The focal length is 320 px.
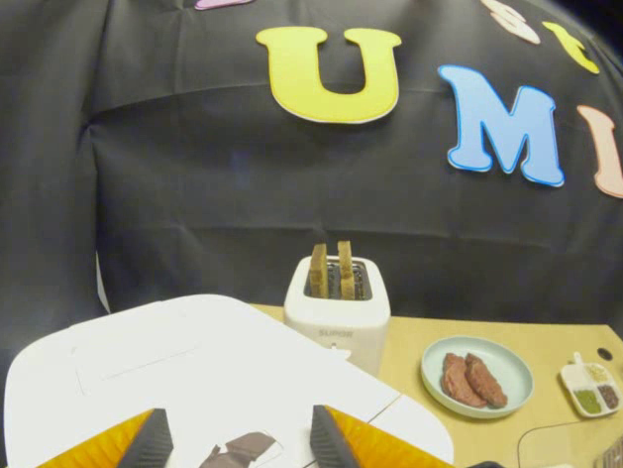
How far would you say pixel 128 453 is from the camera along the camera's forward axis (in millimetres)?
71

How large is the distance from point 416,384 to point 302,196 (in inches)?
17.82

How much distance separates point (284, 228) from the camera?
675mm

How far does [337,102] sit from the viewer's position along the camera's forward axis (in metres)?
0.608

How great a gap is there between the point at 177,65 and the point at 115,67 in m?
0.170

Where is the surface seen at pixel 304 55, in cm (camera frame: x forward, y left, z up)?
(57.3, -1.3, 43.0)

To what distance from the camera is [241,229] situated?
0.675 metres

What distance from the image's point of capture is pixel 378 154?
0.634 metres

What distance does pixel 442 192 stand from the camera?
0.640 m

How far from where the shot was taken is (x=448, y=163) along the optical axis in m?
0.624

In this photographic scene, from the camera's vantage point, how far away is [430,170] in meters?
0.633

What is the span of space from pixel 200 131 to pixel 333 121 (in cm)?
27.4

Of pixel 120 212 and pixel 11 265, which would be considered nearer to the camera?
pixel 11 265

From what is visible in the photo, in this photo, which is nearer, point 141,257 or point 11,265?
point 11,265

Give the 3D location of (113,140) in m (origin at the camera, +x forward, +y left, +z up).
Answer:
(0.610, 0.440, 0.273)

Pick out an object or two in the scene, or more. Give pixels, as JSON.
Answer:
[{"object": "wire holder", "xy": [620, 461]}, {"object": "pale green plate", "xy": [475, 375]}, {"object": "white toaster", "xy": [339, 313]}, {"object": "white rice cooker", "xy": [194, 387]}, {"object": "wooden bench", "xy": [550, 436]}]

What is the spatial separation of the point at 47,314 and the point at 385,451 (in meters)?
0.738

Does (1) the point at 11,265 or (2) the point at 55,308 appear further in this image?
(2) the point at 55,308
